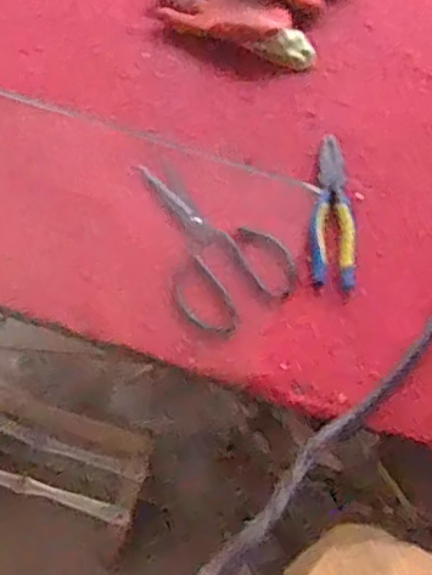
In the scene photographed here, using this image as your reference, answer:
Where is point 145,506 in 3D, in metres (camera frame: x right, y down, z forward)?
(-0.141, 0.436, 1.400)

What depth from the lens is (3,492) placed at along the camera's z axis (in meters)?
1.41

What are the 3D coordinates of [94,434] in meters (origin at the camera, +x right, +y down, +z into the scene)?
(-0.248, 0.299, 1.421)

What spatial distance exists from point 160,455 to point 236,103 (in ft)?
2.64

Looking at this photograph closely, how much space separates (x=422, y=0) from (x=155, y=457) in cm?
97.0

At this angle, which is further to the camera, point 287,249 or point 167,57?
point 167,57

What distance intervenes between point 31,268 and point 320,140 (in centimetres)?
37.8

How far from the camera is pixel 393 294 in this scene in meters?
0.78

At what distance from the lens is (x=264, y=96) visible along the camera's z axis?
0.85 m

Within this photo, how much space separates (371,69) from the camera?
868mm

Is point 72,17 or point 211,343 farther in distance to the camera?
point 72,17

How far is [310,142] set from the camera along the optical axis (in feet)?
2.75

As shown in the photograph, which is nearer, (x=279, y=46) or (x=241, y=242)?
(x=241, y=242)

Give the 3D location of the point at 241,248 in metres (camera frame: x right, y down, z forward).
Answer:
(0.029, -0.045, 0.782)

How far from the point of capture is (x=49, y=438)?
1425 millimetres

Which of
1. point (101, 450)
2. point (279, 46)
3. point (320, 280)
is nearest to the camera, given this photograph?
point (320, 280)

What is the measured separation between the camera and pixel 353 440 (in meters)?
0.74

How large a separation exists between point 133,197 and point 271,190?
162mm

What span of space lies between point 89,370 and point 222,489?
35.6 cm

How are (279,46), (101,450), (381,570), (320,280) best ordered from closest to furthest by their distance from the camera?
(381,570)
(320,280)
(279,46)
(101,450)

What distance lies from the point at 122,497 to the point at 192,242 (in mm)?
802

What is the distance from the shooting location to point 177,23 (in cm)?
88.1

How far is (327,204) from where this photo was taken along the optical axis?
31.30 inches
